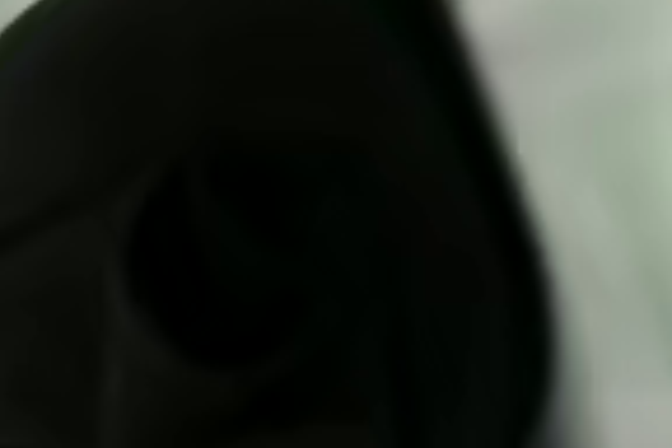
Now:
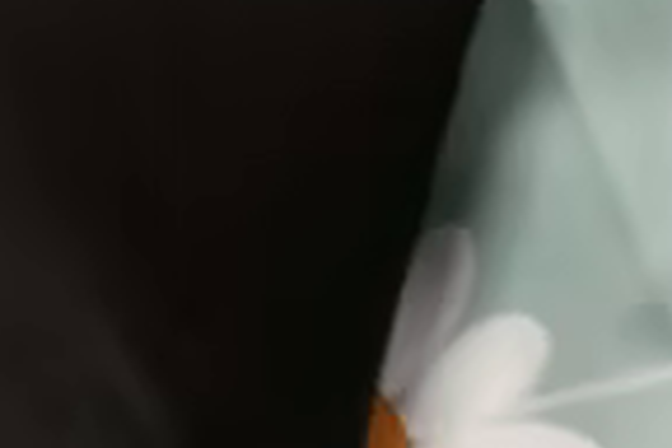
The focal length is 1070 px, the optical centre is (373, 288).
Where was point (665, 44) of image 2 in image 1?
out of view
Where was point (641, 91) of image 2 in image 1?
out of view
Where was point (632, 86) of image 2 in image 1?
out of view
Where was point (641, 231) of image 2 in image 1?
out of view
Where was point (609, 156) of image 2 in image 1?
out of view
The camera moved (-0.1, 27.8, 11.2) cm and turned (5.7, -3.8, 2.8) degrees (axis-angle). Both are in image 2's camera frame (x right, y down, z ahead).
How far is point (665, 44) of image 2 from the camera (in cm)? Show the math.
Match in image 1: out of view, so can't triangulate
Estimated depth ≈ 15.3 cm
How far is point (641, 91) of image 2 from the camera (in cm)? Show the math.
Match in image 1: out of view, so can't triangulate
Estimated depth ≈ 15.8 cm
